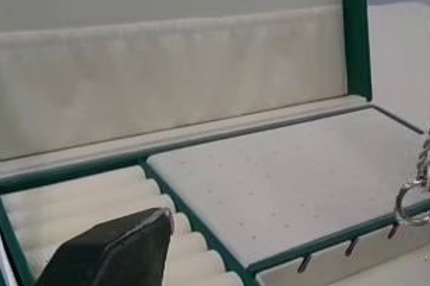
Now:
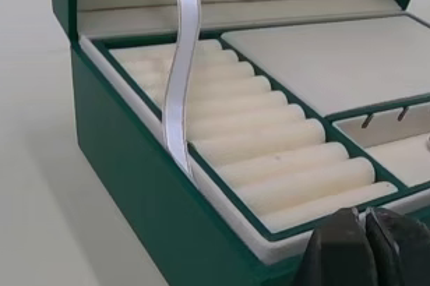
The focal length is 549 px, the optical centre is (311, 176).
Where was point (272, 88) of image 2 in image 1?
[192, 229]
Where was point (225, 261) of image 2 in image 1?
out of view
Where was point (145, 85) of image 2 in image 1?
[29, 244]
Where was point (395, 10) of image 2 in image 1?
[357, 103]
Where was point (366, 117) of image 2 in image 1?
[302, 260]
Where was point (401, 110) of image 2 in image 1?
[348, 244]
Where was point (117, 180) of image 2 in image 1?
out of view
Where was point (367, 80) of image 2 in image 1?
[311, 204]
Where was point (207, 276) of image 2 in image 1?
out of view
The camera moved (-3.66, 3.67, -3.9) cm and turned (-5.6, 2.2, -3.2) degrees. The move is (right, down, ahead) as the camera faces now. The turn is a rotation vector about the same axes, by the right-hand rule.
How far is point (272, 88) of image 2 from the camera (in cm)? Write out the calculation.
Same point in image 1: (192, 229)
Lens distortion: small
Corrected for the turn = (192, 229) rotated by (5.6, -2.2, 3.2) degrees = (169, 168)
Disparity in x = 169 − 272 = -103 px
Pixels from centre = 169 − 311 = -142 px
Depth = (focal length × move right − pixels from centre × move ahead) / disparity = (549 × (-3.66) − (-142) × (-3.9)) / (-103) = (-2009.34 − 553.8) / (-103) = -2563.14 / (-103) = 24.9 cm
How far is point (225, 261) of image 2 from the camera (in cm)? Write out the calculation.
Same point in image 1: out of view, so can't triangulate
Estimated depth ≈ 16.5 cm
